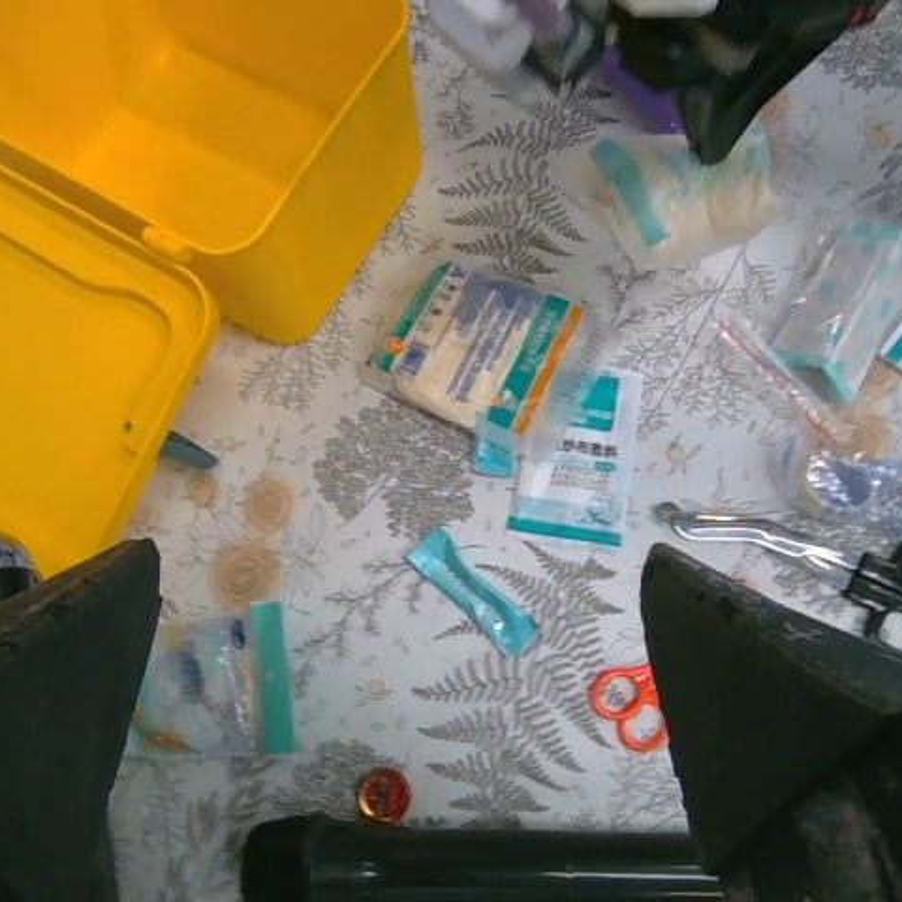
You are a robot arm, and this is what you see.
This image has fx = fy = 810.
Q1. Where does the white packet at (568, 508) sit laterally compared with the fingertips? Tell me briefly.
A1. Roughly 8.8 centimetres right.

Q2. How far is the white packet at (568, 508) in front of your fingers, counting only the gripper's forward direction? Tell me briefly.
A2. Close to 17.3 centimetres.

